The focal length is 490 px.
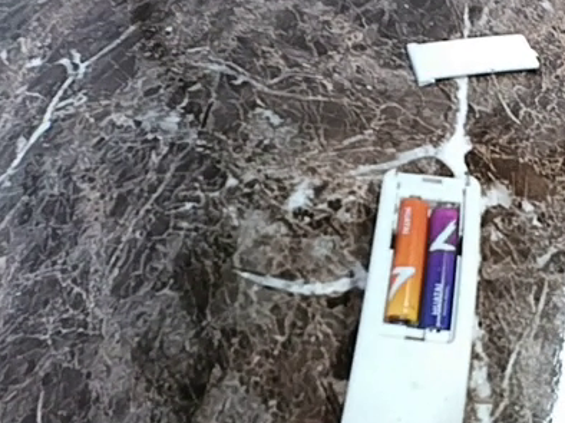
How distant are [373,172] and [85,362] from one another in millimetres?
139

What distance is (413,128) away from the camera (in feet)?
0.670

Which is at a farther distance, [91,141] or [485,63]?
[91,141]

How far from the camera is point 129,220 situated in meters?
0.209

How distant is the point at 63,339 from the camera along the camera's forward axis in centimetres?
18.6

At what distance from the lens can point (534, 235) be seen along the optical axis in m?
0.169

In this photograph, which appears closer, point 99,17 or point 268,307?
point 268,307

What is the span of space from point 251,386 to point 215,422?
18 mm

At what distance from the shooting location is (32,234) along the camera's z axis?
21.7 centimetres

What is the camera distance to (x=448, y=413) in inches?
5.00

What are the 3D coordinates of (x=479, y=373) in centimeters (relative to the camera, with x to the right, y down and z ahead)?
(6.6, 5.4, 15.0)

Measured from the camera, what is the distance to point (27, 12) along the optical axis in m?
0.335

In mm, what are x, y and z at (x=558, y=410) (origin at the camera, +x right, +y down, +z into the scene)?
(92, 66, 137)

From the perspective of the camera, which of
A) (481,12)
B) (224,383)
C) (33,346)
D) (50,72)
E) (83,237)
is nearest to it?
(224,383)

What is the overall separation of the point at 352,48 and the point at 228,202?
0.335 feet

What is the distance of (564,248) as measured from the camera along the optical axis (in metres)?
0.164

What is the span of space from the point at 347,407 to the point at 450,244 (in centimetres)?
6.2

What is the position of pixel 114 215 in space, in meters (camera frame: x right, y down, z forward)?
(-0.076, 0.002, 0.212)

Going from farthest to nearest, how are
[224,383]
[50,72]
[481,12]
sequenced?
[50,72] > [481,12] > [224,383]

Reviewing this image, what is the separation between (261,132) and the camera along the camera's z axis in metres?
0.219

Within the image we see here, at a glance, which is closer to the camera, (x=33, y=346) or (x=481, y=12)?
(x=33, y=346)

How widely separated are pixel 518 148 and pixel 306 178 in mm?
91
